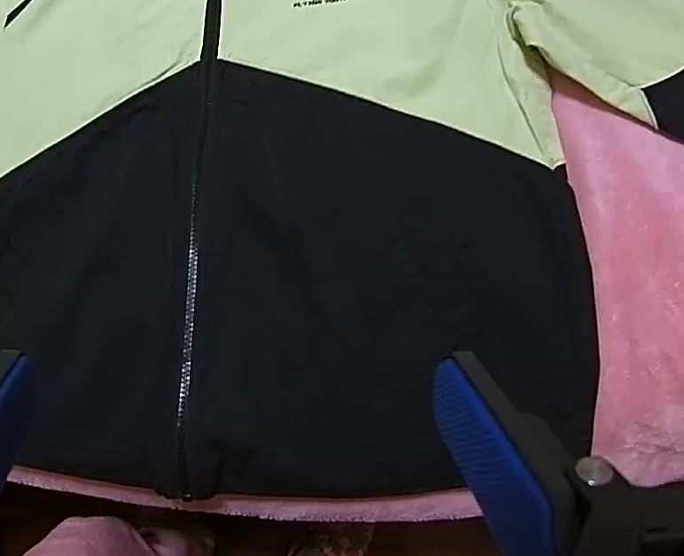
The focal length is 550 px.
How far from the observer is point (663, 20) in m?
0.396

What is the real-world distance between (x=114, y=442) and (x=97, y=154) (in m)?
0.231

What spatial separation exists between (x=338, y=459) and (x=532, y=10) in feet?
1.195

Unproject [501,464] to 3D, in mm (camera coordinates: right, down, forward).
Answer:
(30, 33, 91)

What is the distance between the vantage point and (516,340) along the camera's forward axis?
1.143 ft

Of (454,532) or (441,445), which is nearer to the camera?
(441,445)

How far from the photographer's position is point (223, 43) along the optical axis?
1.415 feet

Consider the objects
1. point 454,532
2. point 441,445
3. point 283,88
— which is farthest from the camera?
point 454,532

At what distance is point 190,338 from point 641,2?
0.481m

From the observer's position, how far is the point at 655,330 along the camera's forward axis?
349 millimetres

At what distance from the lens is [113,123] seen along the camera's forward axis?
412 mm

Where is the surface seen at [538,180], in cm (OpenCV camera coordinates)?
(14.4, -6.6, 37.2)

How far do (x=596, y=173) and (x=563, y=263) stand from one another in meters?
0.079

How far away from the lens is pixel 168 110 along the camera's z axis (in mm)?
412

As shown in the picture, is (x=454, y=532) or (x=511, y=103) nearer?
(x=511, y=103)

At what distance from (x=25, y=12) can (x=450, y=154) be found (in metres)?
0.450

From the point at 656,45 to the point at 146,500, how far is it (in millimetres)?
561

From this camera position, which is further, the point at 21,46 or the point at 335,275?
the point at 21,46

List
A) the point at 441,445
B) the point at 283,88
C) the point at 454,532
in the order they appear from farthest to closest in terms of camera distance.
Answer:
the point at 454,532 → the point at 283,88 → the point at 441,445

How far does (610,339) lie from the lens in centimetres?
35.0

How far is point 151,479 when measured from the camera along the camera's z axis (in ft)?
1.138

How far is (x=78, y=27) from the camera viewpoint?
0.442 meters

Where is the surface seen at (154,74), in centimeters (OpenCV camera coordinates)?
(-15.7, -17.4, 42.3)
